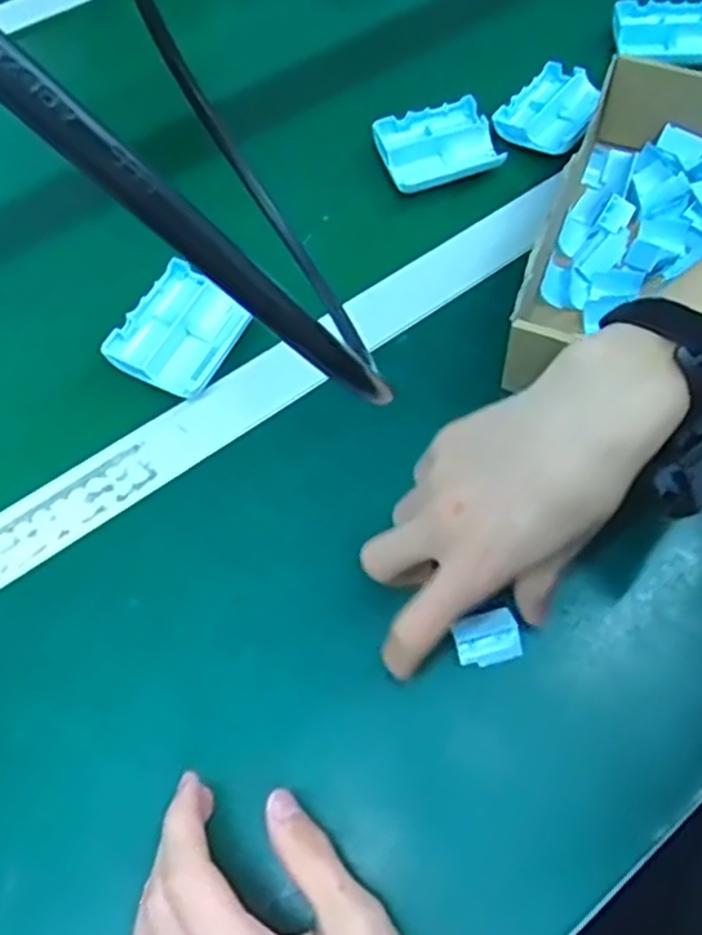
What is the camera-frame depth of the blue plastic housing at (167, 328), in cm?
50.0
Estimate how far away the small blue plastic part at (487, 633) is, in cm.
40.6
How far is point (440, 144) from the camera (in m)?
0.573
